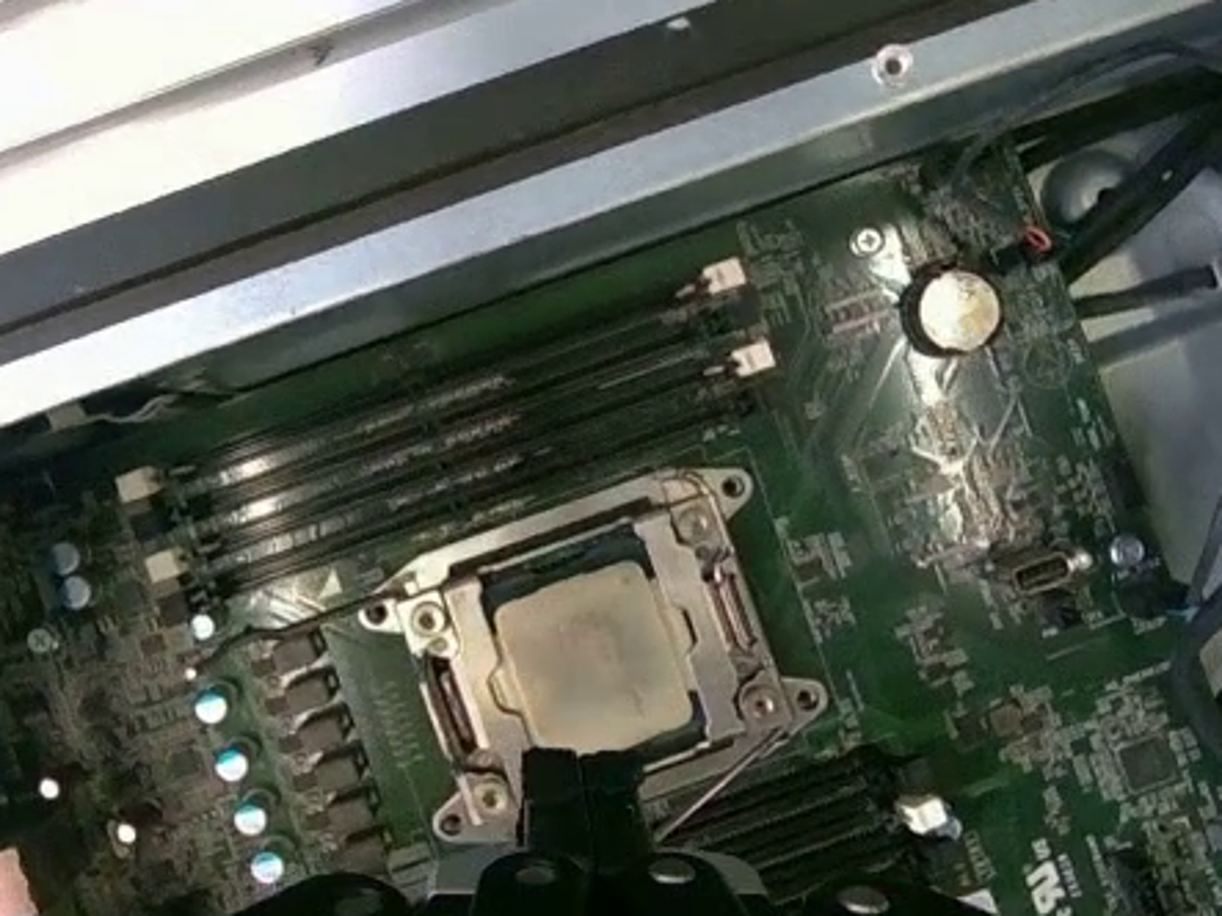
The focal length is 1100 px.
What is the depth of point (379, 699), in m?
0.27
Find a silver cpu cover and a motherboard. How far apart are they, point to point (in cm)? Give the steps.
Silver cpu cover: pixel (586, 627), depth ≈ 26.3 cm
Motherboard: pixel (765, 506), depth ≈ 27.1 cm
Offset across the image ≈ 5.3 cm
Depth offset = 27.1 − 26.3 = 0.8 cm
Total distance = √(offset across the image² + depth offset²) = √(5.3² + 0.8²) = 5.4 cm
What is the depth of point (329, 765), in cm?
26.5
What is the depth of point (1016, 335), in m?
0.27
